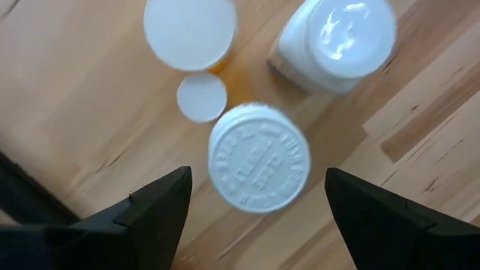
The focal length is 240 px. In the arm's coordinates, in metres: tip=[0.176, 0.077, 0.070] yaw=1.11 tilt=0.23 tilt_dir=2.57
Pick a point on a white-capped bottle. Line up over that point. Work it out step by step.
White-capped bottle: at (258, 166)
Where the gripper would land: (264, 179)
Offset right in the image ≈ -0.004 m
Offset up in the image ≈ 0.007 m
Image right, in the arm's axes = (cos(yaw), sin(yaw)) = (cos(1.11), sin(1.11)) = (0.445, 0.896)
Image up, in the arm's axes = (-sin(yaw), cos(yaw)) = (-0.896, 0.445)
Move = offset right × image right + offset up × image up = -0.004 × (0.445, 0.896) + 0.007 × (-0.896, 0.445) = (-0.008, 0.000) m
Goal = tip + move = (0.176, 0.077) + (-0.008, 0.000) = (0.168, 0.077) m
Distance to move = √((-0.008)² + 0.000²) = 0.008 m
Lined up already (within 0.02 m)? 0.008 < 0.02, so yes
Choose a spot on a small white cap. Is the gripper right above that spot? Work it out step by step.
Small white cap: at (200, 95)
Where the gripper would land: (264, 179)
Offset right in the image ≈ -0.033 m
Offset up in the image ≈ 0.039 m
Image right, in the arm's axes = (cos(yaw), sin(yaw)) = (cos(1.11), sin(1.11)) = (0.445, 0.896)
Image up, in the arm's axes = (-sin(yaw), cos(yaw)) = (-0.896, 0.445)
Move = offset right × image right + offset up × image up = -0.033 × (0.445, 0.896) + 0.039 × (-0.896, 0.445) = (-0.050, -0.012) m
Goal = tip + move = (0.176, 0.077) + (-0.050, -0.012) = (0.126, 0.065) m
Distance to move = √((-0.050)² + (-0.012)²) = 0.051 m
Lined up (within 0.02 m)? 0.051 ≥ 0.02, so no
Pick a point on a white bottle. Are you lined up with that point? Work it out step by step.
White bottle: at (341, 41)
Where the gripper would land: (264, 179)
Offset right in the image ≈ 0.036 m
Offset up in the image ≈ 0.061 m
Image right, in the arm's axes = (cos(yaw), sin(yaw)) = (cos(1.11), sin(1.11)) = (0.445, 0.896)
Image up, in the arm's axes = (-sin(yaw), cos(yaw)) = (-0.896, 0.445)
Move = offset right × image right + offset up × image up = 0.036 × (0.445, 0.896) + 0.061 × (-0.896, 0.445) = (-0.039, 0.059) m
Goal = tip + move = (0.176, 0.077) + (-0.039, 0.059) = (0.137, 0.136) m
Distance to move = √((-0.039)² + 0.059²) = 0.071 m
Lined up (within 0.02 m)? 0.071 ≥ 0.02, so no
